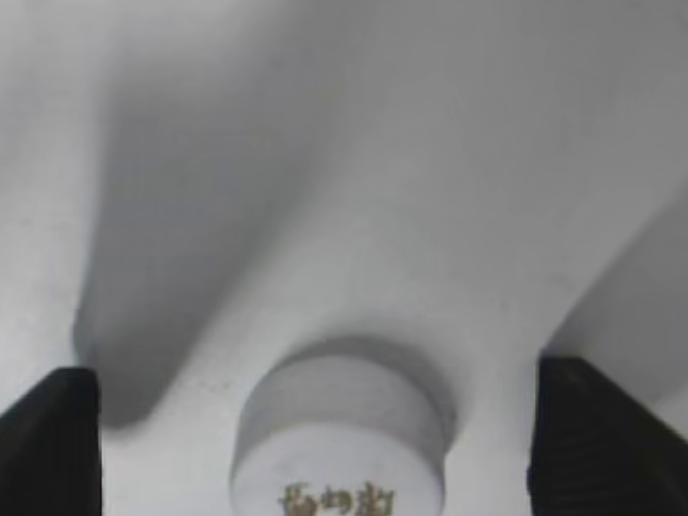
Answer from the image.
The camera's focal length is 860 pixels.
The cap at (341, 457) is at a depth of 11.1 cm.
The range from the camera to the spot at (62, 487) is 10.3 cm.
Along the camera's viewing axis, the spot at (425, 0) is 9.1 cm out.
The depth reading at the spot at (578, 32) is 9.2 cm.
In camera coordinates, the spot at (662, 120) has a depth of 9.6 cm.
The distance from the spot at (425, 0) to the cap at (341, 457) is 5.7 cm.
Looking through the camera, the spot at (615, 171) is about 10.0 cm away.
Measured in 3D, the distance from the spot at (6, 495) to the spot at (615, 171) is 7.5 cm.
